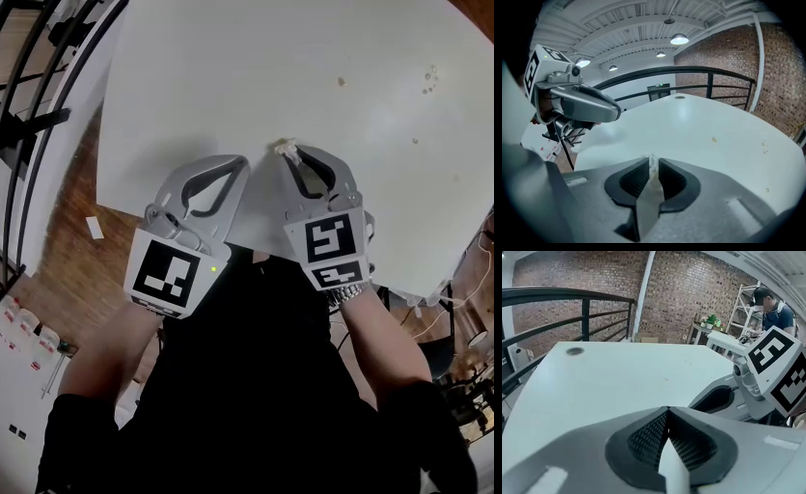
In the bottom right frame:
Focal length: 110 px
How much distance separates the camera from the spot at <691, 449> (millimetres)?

75 millimetres

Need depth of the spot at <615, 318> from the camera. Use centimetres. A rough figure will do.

227 centimetres

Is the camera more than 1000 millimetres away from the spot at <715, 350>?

yes

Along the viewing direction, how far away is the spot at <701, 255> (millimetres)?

1331 millimetres

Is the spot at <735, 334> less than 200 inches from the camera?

yes

